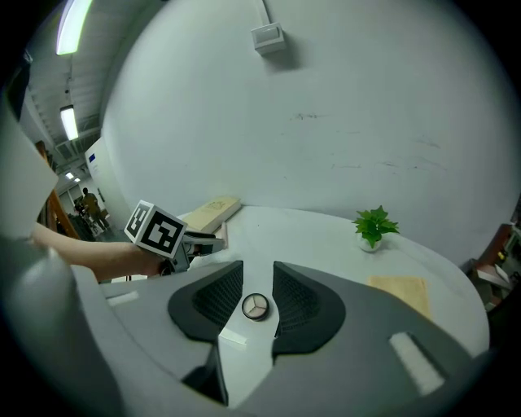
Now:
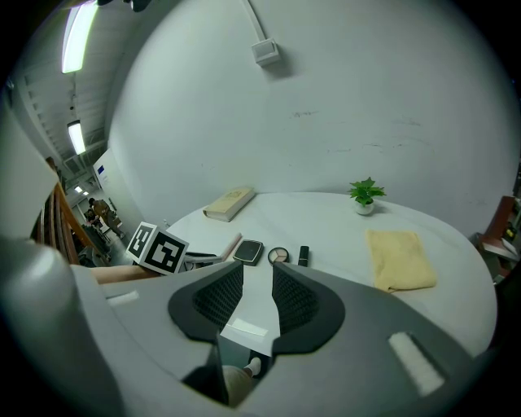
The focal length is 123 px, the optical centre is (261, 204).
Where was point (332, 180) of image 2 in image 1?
[333, 200]
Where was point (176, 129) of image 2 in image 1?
[162, 124]
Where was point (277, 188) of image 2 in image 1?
[267, 202]
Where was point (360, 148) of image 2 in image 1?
[371, 166]
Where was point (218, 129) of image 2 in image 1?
[205, 127]
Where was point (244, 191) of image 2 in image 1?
[229, 202]
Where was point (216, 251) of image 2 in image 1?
hidden
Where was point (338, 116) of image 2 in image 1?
[350, 125]
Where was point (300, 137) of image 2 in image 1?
[301, 145]
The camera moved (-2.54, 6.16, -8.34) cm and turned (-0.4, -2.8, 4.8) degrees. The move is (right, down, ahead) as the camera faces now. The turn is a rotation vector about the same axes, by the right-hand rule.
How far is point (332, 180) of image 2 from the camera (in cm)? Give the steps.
In image 1: (333, 200)
Lens distortion: too large to triangulate
Depth by eye ~ 46.9 cm
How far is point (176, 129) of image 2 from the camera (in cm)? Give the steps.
In image 1: (162, 124)
Lens distortion: too large to triangulate
Depth by eye ~ 60.8 cm
